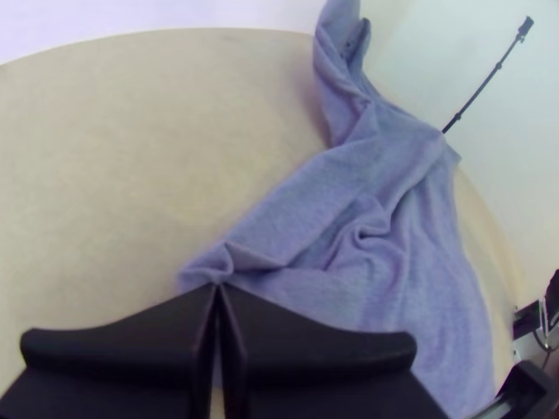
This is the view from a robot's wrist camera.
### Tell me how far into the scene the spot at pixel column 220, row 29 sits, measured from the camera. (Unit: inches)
I'd estimate 14.0 inches.

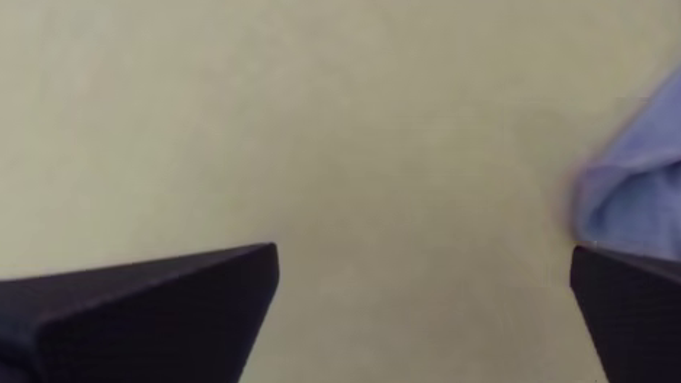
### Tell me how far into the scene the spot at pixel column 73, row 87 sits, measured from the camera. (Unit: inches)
I'd estimate 8.3 inches.

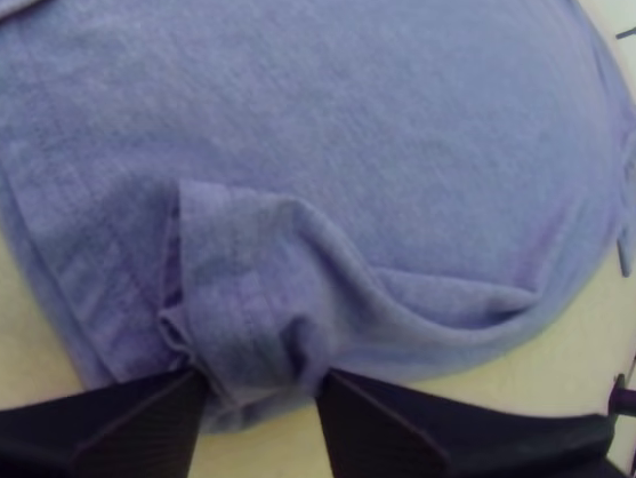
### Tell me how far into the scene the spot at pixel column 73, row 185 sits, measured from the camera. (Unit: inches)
I'd estimate 4.0 inches.

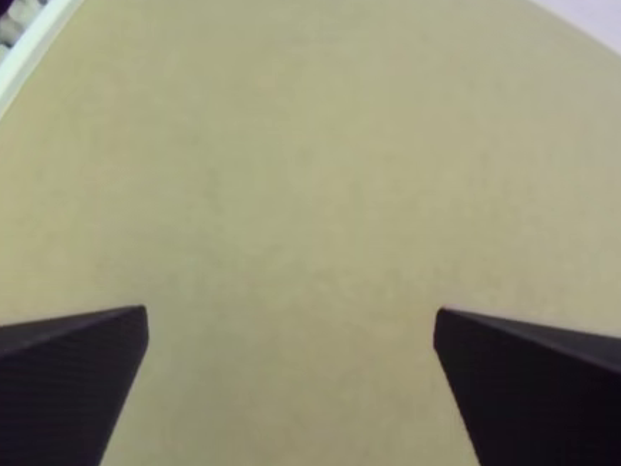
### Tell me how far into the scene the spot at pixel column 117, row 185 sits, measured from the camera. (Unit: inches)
I'd estimate 11.2 inches.

